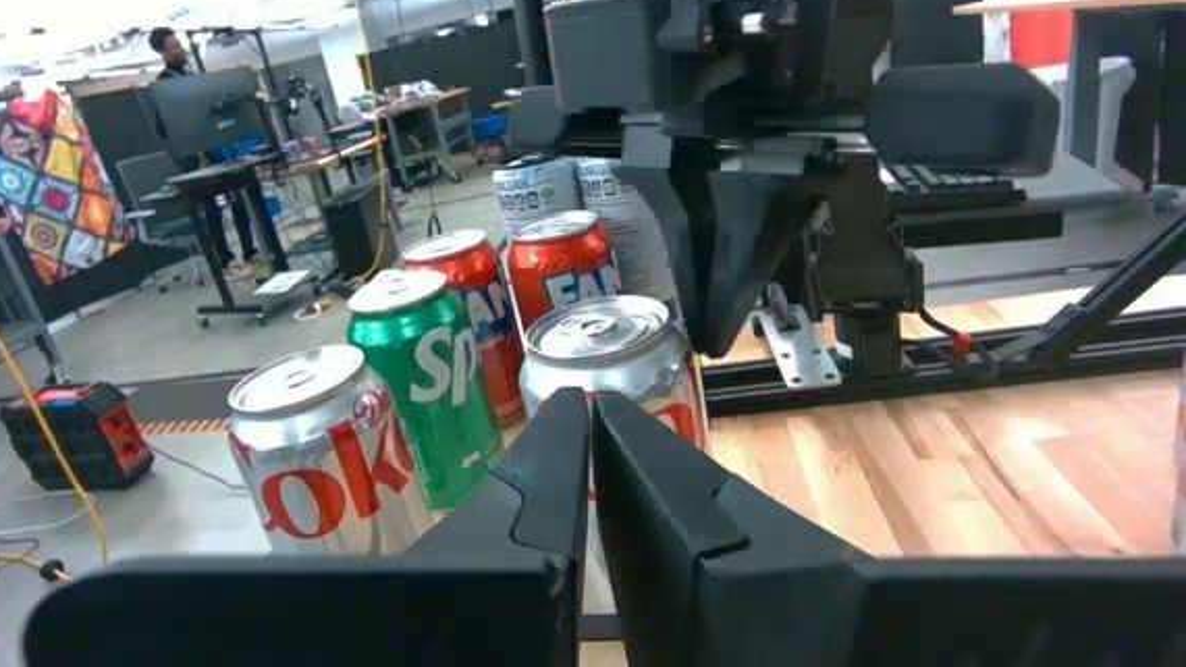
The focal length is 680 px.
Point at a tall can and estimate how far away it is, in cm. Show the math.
Position in the image: (536, 192)
Opposite edges: (500, 202), (575, 177)
Size in the image = sqrt((575 - 500)**2 + (202 - 177)**2) = 79 px
Physical size ~ 5.1 cm
Distance from the camera = focal length * physical size / size in the image = 680 * 5.1 / 79 = 43.9 cm
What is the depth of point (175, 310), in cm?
469.4
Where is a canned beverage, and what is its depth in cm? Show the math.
Position in the image: (325, 462)
Opposite edges: (249, 486), (402, 433)
Size in the image = sqrt((402 - 249)**2 + (486 - 433)**2) = 162 px
Physical size ~ 5.9 cm
Distance from the camera = focal length * physical size / size in the image = 680 * 5.9 / 162 = 24.8 cm
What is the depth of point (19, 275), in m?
3.545
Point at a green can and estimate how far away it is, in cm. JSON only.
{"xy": [412, 333], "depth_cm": 32.6}
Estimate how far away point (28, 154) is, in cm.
490.0
